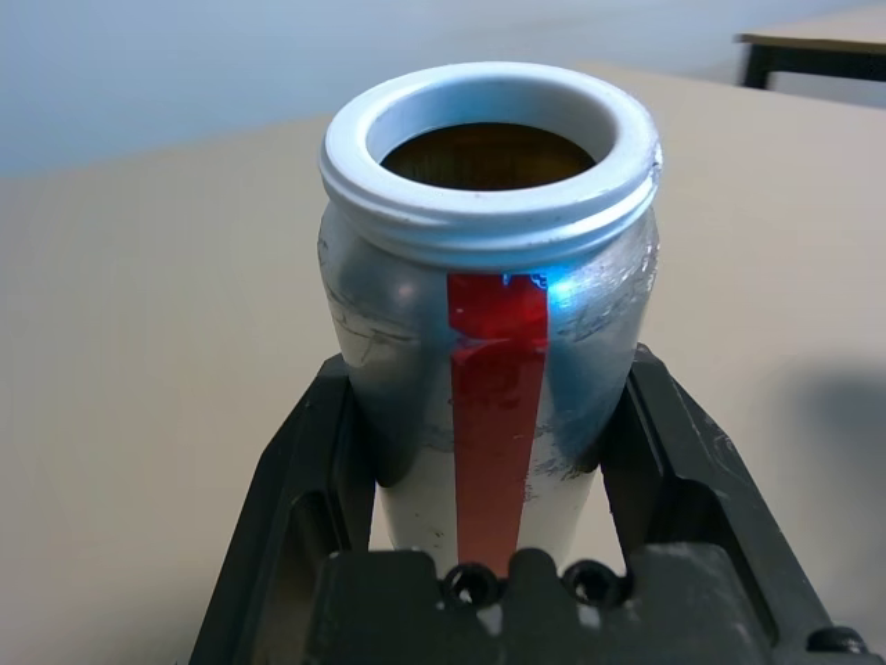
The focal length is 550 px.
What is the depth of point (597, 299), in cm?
7.4
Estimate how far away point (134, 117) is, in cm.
61.6
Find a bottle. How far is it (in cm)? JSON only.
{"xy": [485, 319], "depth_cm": 7.2}
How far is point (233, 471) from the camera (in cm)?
24.9
